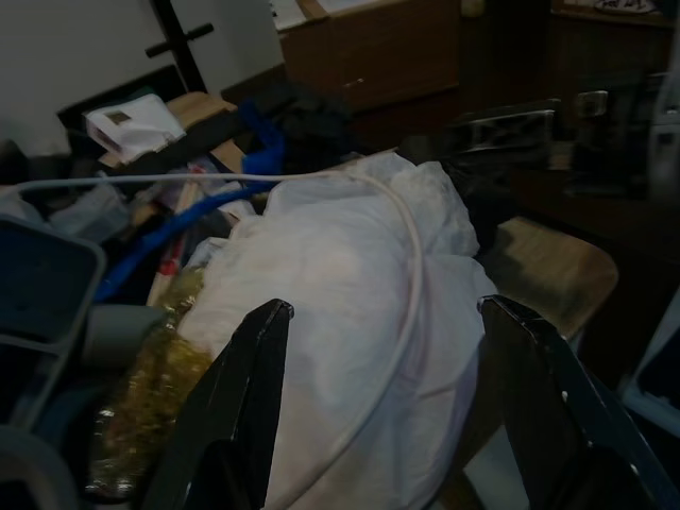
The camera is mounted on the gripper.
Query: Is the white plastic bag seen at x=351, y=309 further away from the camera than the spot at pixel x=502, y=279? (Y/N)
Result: N
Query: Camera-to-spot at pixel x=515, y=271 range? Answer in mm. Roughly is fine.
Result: 271
